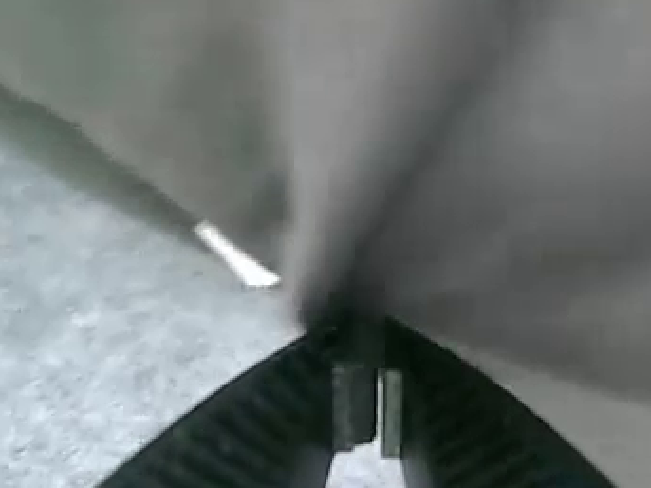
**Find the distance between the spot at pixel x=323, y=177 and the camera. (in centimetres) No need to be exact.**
13 cm

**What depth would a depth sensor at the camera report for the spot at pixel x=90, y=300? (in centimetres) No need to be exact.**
16 cm

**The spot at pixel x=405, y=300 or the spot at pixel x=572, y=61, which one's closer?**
the spot at pixel x=572, y=61

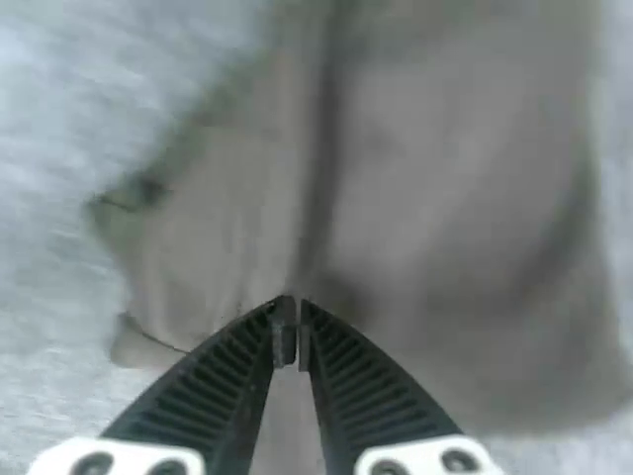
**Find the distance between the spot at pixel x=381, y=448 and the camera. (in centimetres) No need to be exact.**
8 cm

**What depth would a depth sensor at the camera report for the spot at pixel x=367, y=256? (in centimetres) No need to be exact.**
16 cm

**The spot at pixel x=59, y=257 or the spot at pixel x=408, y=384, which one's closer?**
the spot at pixel x=408, y=384

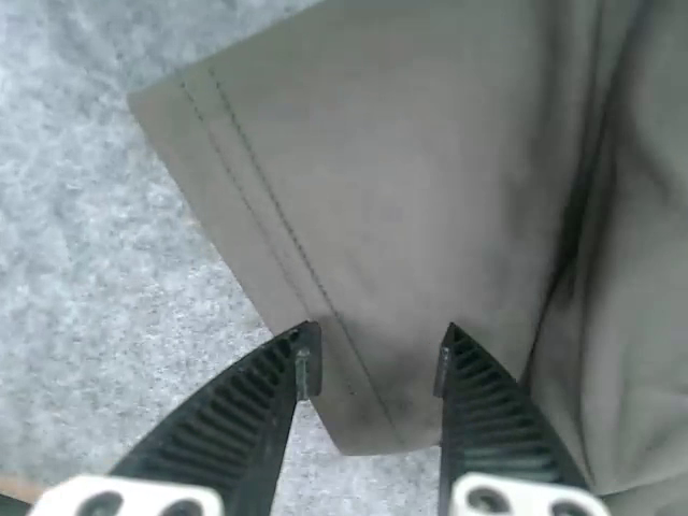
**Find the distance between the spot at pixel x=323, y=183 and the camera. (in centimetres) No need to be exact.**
12 cm

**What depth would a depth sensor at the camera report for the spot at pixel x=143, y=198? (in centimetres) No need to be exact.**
12 cm

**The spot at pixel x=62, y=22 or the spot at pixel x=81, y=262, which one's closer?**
the spot at pixel x=62, y=22

